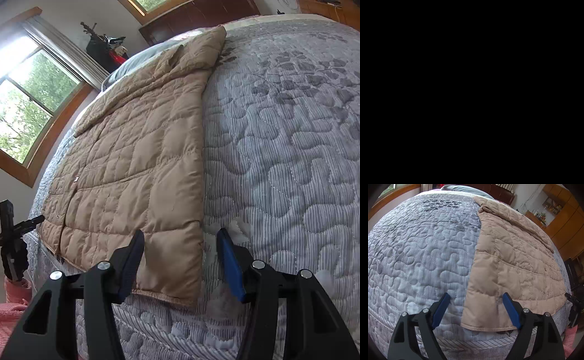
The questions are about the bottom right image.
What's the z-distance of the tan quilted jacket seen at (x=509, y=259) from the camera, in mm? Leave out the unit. 148
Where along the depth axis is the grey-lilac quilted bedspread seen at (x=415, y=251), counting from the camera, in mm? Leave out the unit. 117
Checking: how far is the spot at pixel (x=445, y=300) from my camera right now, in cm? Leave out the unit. 9.1
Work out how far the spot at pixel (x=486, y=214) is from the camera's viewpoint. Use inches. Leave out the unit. 8.2
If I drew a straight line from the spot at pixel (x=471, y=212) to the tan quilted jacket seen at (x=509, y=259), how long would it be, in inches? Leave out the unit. 8.5
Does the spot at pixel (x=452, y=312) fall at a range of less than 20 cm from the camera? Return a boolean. true
